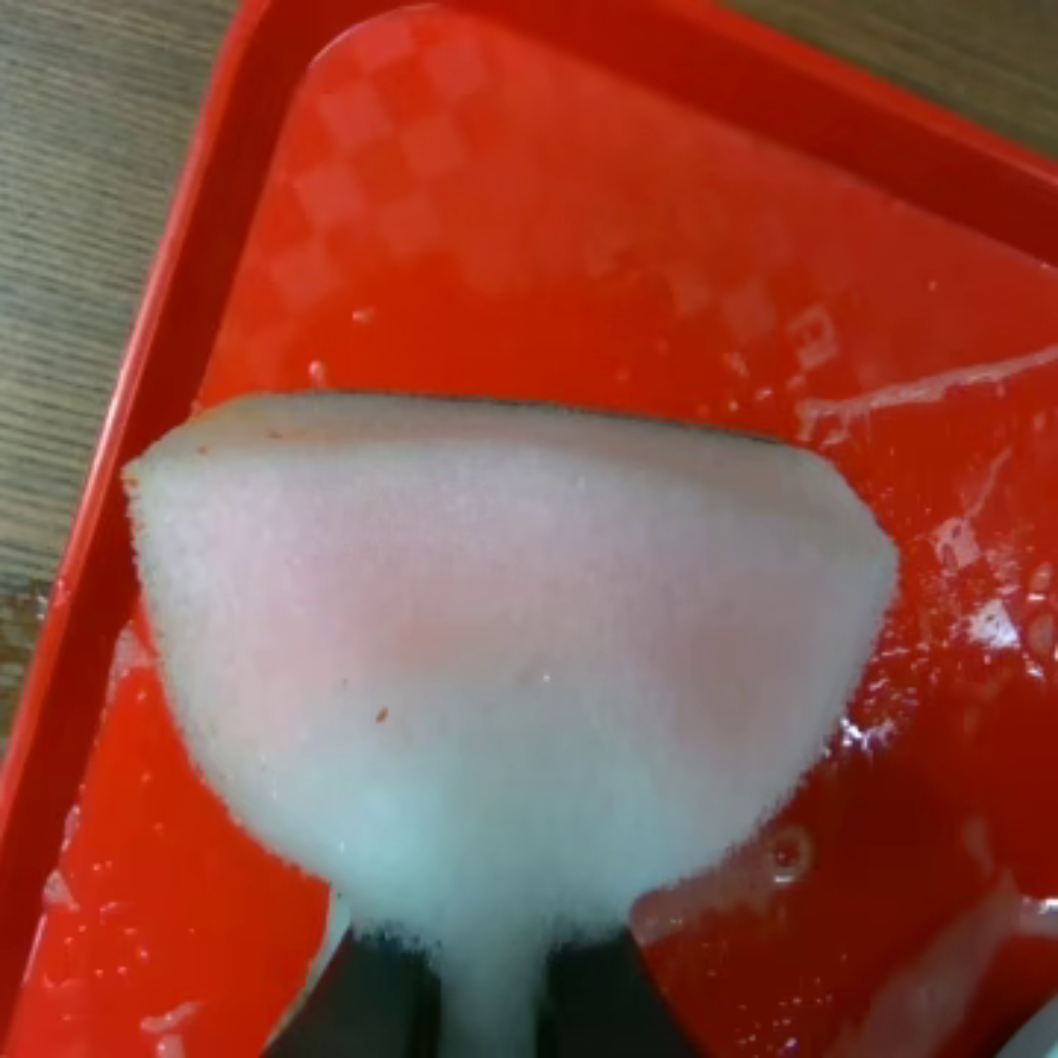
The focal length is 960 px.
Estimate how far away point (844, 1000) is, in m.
0.24
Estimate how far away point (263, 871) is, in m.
0.21
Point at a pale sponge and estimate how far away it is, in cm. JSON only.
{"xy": [515, 612], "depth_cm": 7.5}
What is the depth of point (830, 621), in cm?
8.2
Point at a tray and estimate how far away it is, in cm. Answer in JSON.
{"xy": [589, 204], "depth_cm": 21.1}
